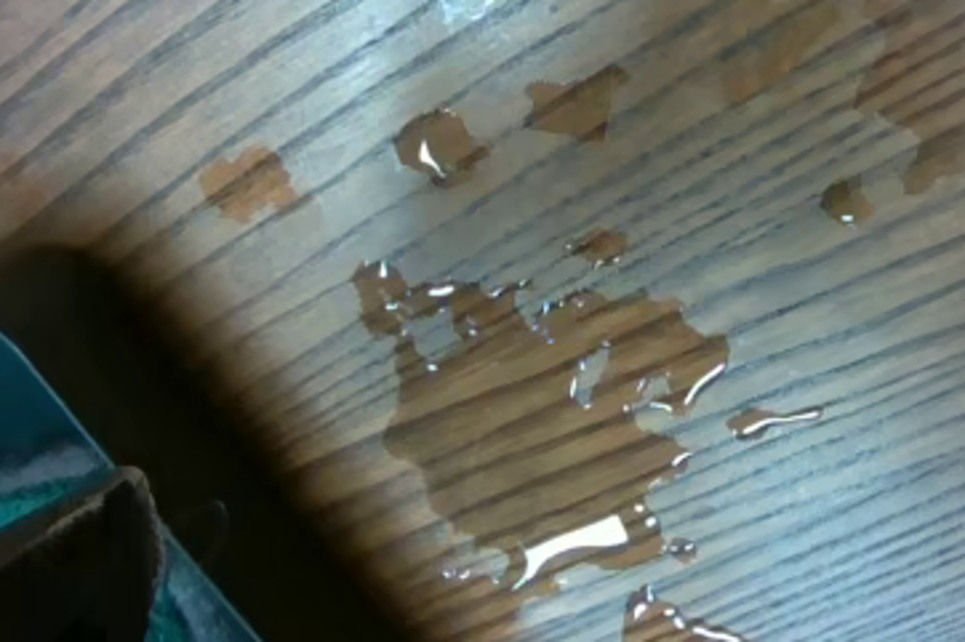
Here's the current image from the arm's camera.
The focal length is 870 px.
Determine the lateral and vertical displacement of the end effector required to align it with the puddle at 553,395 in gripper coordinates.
0.4 centimetres left and 5.4 centimetres down
